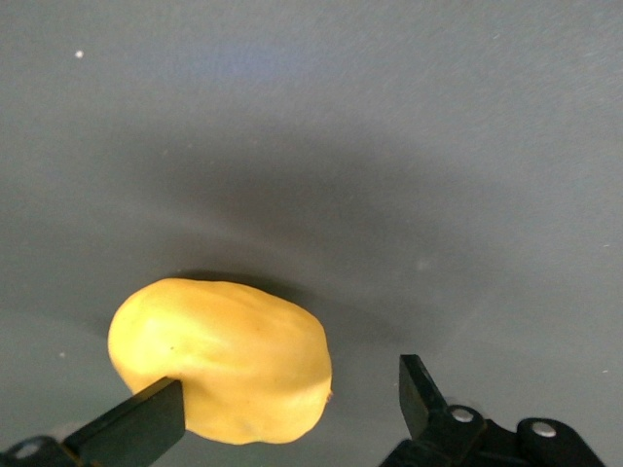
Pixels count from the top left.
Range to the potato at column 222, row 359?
13.5 cm.
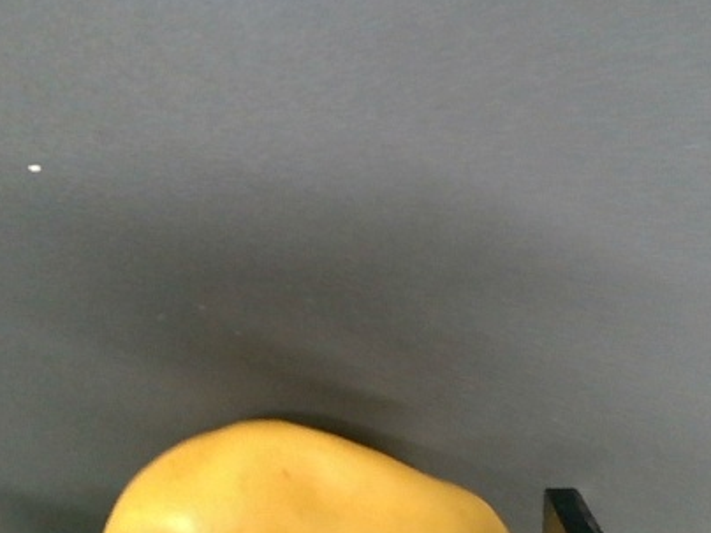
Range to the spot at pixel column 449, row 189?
15.5 cm.
